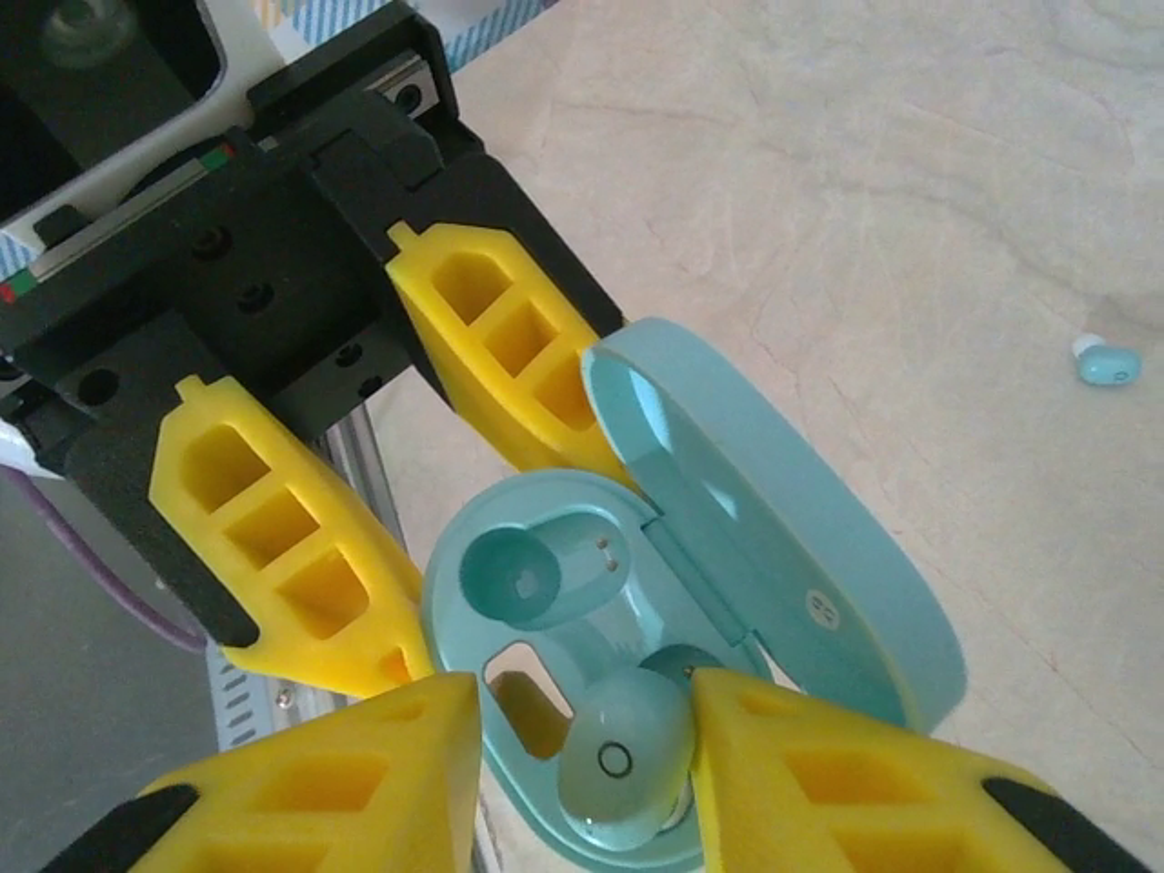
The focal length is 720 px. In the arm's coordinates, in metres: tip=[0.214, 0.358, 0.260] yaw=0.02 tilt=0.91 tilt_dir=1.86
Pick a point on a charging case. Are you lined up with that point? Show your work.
Charging case: pixel (568, 577)
Going straight down, the gripper lands at: (585, 708)
Gap right in the image: about -0.006 m
Gap up in the image: about 0.019 m
Image right, in the arm's axes = (cos(yaw), sin(yaw)) = (cos(0.02), sin(0.02)) = (1.000, 0.020)
Image up, in the arm's axes = (-sin(yaw), cos(yaw)) = (-0.020, 1.000)
Move = gap right * image right + gap up * image up = -0.006 * (1.000, 0.020) + 0.019 * (-0.020, 1.000) = (-0.006, 0.019) m
New position = tip + move = (0.214, 0.358) + (-0.006, 0.019) = (0.208, 0.377) m
Distance to move = sqrt((-0.006)^2 + 0.019^2) = 0.01992 m
Lined up (within 0.02 m)? 0.01992 < 0.02, so yes
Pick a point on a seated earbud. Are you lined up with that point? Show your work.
Seated earbud: pixel (624, 762)
Going straight down, the gripper lands at: (585, 708)
Gap right in the image: about 0.007 m
Gap up in the image: about -0.006 m
Image right, in the arm's axes = (cos(yaw), sin(yaw)) = (cos(0.02), sin(0.02)) = (1.000, 0.020)
Image up, in the arm's axes = (-sin(yaw), cos(yaw)) = (-0.020, 1.000)
Move = gap right * image right + gap up * image up = 0.007 * (1.000, 0.020) + (-0.006) * (-0.020, 1.000) = (0.007, -0.006) m
New position = tip + move = (0.214, 0.358) + (0.007, -0.006) = (0.221, 0.352) m
Distance to move = sqrt(0.007^2 + (-0.006)^2) = 0.009 m
Lined up (within 0.02 m)? 0.009 < 0.02, so yes
